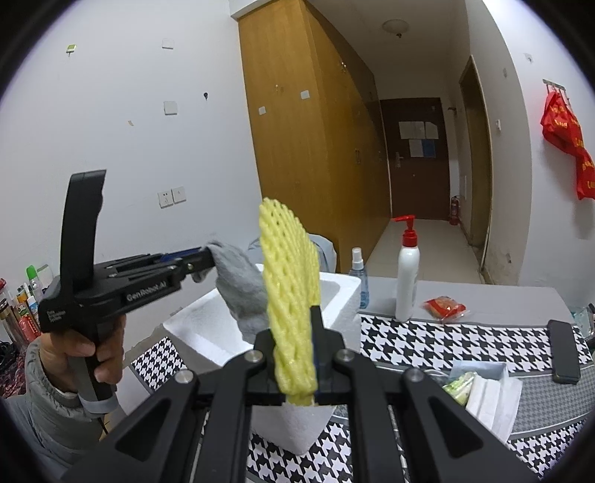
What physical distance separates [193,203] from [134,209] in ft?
1.252

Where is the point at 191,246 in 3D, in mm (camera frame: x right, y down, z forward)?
(-626, -38, 1240)

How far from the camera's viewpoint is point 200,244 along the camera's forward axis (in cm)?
129.3

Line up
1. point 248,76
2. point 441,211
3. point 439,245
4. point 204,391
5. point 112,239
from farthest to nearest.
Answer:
point 441,211 → point 439,245 → point 248,76 → point 112,239 → point 204,391

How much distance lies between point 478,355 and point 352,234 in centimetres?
164.7

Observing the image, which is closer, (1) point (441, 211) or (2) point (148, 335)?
(2) point (148, 335)

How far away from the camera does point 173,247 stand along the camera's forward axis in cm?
113.3

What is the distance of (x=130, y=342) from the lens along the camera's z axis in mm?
899

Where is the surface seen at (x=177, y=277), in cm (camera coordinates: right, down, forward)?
(-9.0, 1.9, 15.4)

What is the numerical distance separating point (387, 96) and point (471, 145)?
181.3cm

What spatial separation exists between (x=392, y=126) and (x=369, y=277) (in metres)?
3.564

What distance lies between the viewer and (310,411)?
0.178 meters

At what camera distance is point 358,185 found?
1.974 m

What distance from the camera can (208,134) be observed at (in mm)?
1231

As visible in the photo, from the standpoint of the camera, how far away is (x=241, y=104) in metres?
1.422

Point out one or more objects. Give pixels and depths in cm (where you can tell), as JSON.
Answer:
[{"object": "black phone", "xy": [563, 351]}, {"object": "lotion pump bottle", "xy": [407, 275], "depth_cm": 36.2}, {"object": "houndstooth cloth", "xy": [428, 338], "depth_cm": 33.9}, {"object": "tissue pack", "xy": [480, 383]}, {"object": "yellow foam fruit net", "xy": [290, 294]}]

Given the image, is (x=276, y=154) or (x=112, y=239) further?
(x=276, y=154)

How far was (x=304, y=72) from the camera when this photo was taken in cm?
116.8
